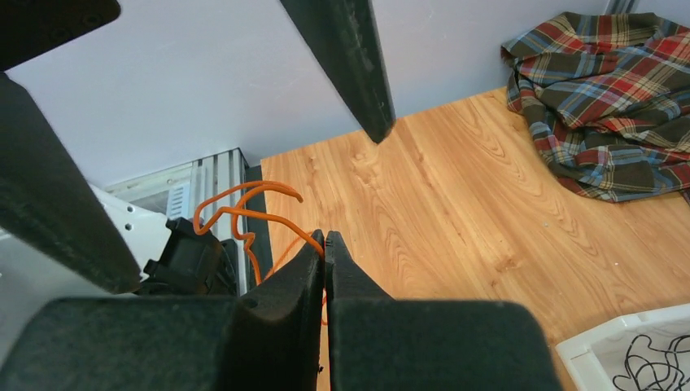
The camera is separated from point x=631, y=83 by 49 cm.
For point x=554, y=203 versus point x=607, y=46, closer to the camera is point x=554, y=203.
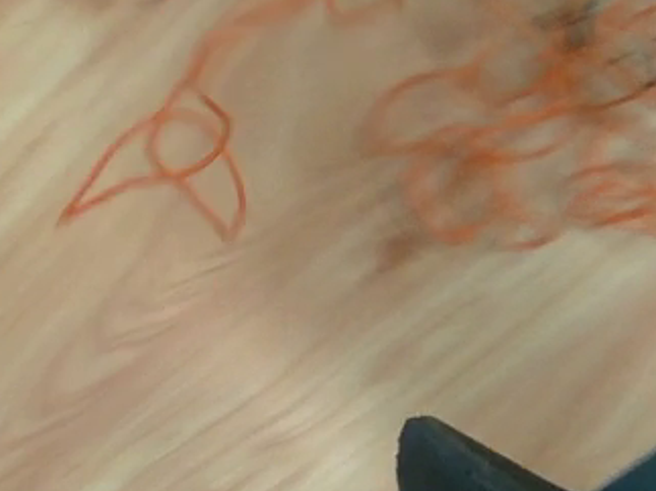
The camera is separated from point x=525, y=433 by 35 cm.
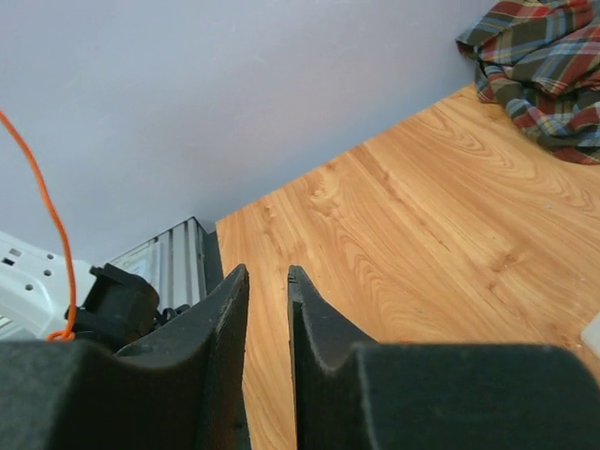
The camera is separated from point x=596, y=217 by 38 cm.
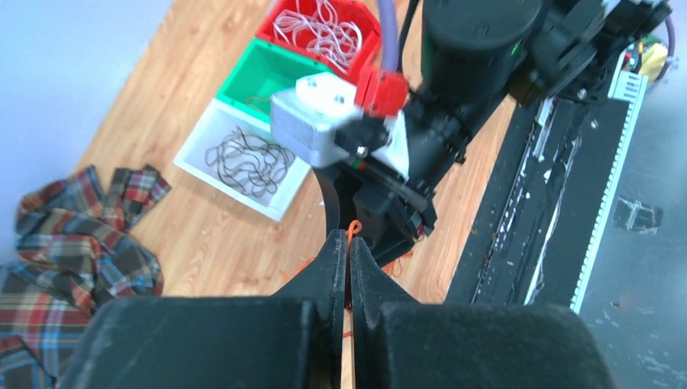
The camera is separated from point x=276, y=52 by 55 cm.
